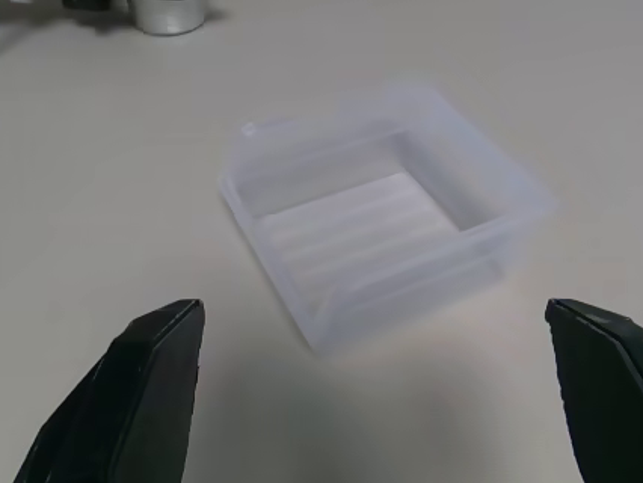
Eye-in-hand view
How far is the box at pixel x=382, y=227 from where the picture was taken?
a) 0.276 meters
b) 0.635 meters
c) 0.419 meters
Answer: a
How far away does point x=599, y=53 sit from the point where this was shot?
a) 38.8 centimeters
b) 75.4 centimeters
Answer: a
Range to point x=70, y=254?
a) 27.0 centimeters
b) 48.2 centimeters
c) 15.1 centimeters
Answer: a
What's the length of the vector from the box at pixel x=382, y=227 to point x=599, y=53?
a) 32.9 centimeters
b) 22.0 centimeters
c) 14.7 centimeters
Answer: b
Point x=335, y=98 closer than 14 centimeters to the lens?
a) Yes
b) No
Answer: b
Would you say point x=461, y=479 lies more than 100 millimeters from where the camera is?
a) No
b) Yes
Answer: b
